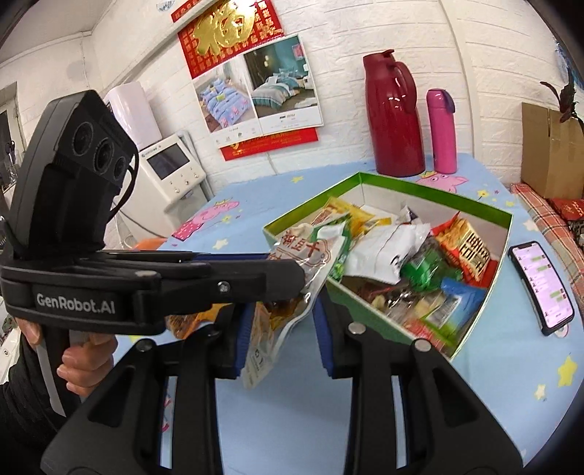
What distance separates the spot at pixel (391, 134) from the camera?
I'd estimate 43.7 cm.

How far into the scene is the spot at pixel (431, 309), counting from the camera?
About 16.1 cm from the camera.

distance from camera to the spot at pixel (237, 145)?
It's 73.0 cm away.

Say which is more distant from the camera: the spot at pixel (343, 72) or the spot at pixel (299, 357).
The more distant is the spot at pixel (343, 72).

For this image, determine the depth of the spot at pixel (317, 181).
59.1 cm from the camera.

Estimate the distance from the camera to the spot at pixel (143, 133).
65.5 cm.

What distance is there between the spot at pixel (299, 357) and the spot at pixel (431, 309)?
I get 14.1 cm.

